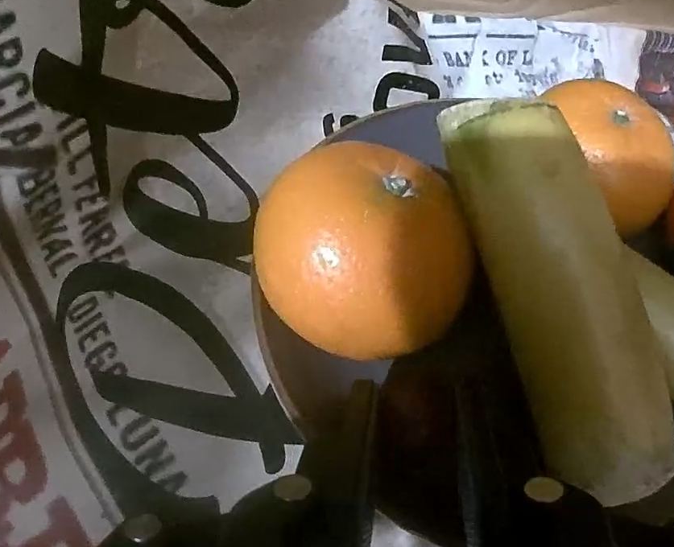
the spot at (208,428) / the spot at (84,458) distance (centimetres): 4.3
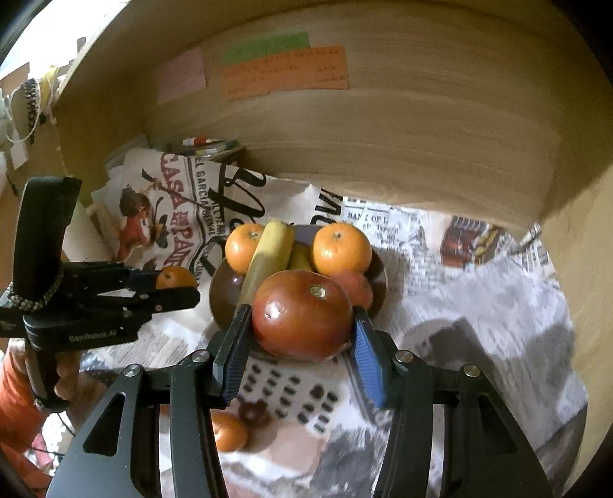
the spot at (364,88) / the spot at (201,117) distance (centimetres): 28.7
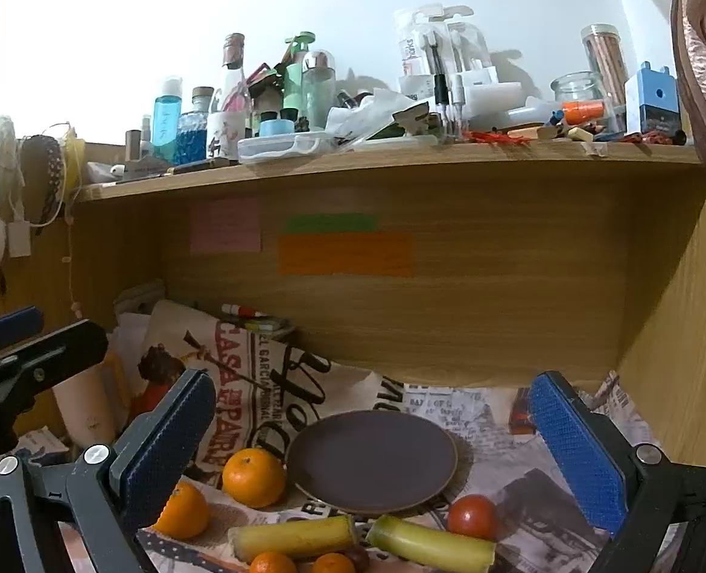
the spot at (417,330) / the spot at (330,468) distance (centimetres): 23.6
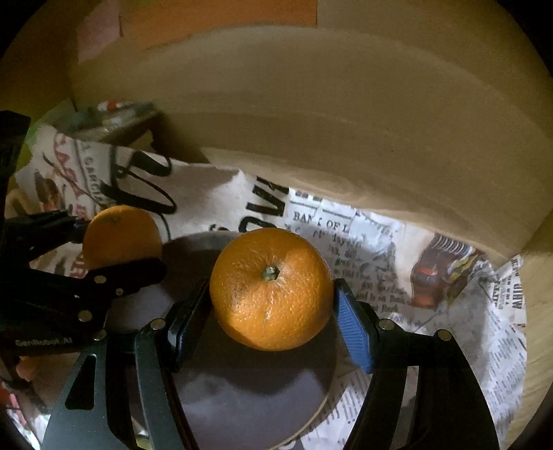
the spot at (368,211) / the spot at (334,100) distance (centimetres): 11.7
